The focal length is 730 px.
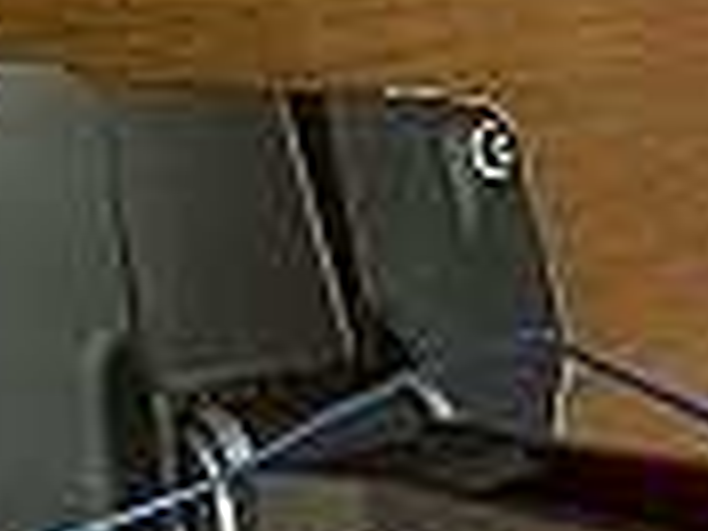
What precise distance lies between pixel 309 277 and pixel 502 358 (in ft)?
0.606

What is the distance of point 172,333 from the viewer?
20.24 inches

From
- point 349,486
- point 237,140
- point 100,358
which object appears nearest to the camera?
point 349,486

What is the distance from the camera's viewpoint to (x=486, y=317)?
0.664 meters

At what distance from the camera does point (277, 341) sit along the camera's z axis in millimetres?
565

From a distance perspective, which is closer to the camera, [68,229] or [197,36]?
[68,229]

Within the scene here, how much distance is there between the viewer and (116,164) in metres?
0.536

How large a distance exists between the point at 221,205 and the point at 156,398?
0.626 ft

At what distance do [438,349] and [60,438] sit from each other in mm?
312

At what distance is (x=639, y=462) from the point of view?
0.332 m

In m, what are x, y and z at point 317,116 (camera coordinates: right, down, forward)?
(-0.032, -0.127, 0.619)

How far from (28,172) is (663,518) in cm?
39.9

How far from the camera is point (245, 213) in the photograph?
1.917ft

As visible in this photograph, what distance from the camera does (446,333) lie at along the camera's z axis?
0.628 m

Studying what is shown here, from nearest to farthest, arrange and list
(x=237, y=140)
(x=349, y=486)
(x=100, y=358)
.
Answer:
(x=349, y=486), (x=100, y=358), (x=237, y=140)

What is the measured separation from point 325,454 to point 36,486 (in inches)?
6.81

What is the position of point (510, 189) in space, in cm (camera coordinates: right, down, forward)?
(15.0, -7.4, 72.3)

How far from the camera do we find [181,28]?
0.648 meters

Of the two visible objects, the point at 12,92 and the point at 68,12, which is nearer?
the point at 12,92

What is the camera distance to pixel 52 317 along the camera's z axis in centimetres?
44.3

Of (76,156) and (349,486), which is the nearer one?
(349,486)

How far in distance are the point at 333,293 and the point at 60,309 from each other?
0.755 feet

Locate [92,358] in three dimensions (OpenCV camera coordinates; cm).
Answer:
(-16.5, 5.8, 44.9)
